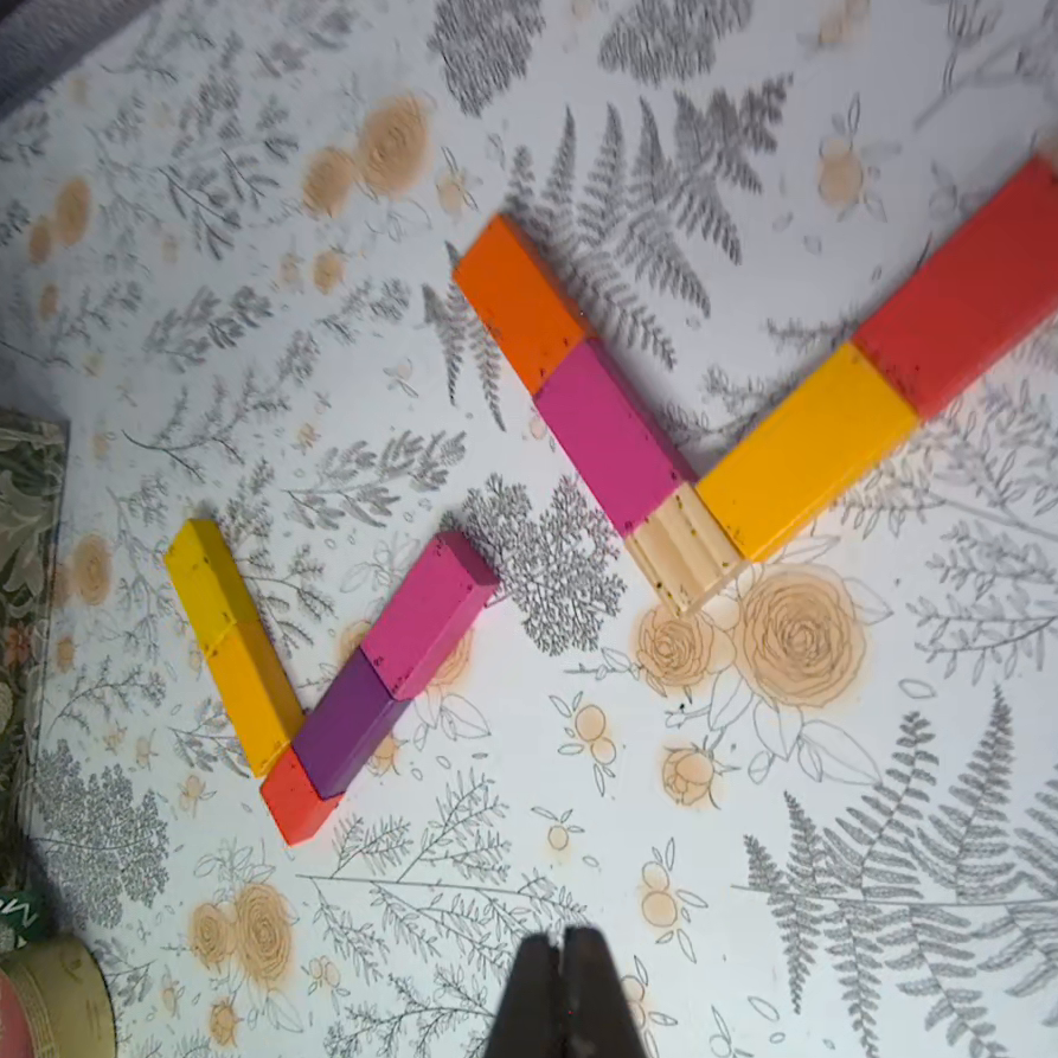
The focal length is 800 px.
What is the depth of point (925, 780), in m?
0.23
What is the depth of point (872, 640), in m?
0.24
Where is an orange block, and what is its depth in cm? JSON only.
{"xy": [536, 326], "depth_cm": 28.4}
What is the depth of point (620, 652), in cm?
28.0
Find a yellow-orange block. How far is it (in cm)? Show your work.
Location: (844, 420)
Edges: (767, 417), (839, 494)
Size in pixels = √((839 - 767)² + (494 - 417)²) = 105 px
True size ≈ 3.0 cm
Depth = focal length · true size / size in pixels = 800 · 3.0 / 105 = 22.9 cm
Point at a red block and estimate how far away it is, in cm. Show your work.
Location: (1010, 267)
Edges: (944, 242), (1031, 331)
Size in pixels = √((1031 - 944)² + (331 - 242)²) = 124 px
True size ≈ 3.1 cm
Depth = focal length · true size / size in pixels = 800 · 3.1 / 124 = 20.0 cm
